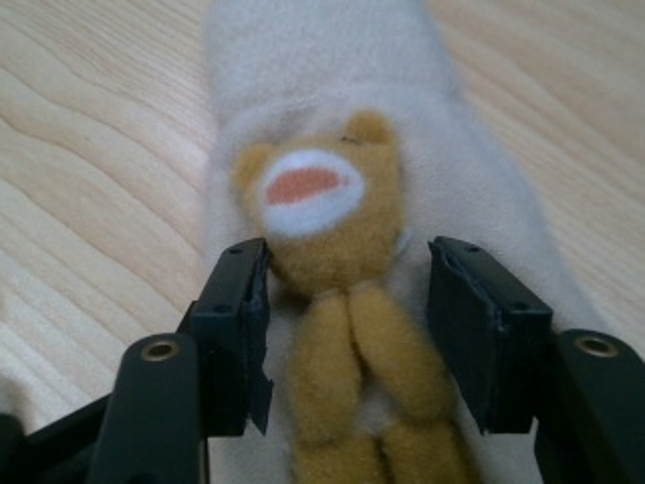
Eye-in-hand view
Need to know the nearer one: the surface at 156,162 or the surface at 172,339.
1: the surface at 156,162
2: the surface at 172,339
=> 2: the surface at 172,339
For this image, determine the depth of the surface at 51,146.
1: 5 in
2: 8 in
=> 1: 5 in
How far does the camera sit from the surface at 45,113?
1: 6 in
2: 1 in
3: 2 in
4: 3 in
=> 1: 6 in
Camera-wise, the surface at 345,192 or the surface at 482,325, which is closer?
1: the surface at 482,325
2: the surface at 345,192
=> 1: the surface at 482,325
Guess how far the surface at 174,31 is from the lens.
1: 4 in
2: 2 in
3: 10 in
4: 6 in
=> 4: 6 in
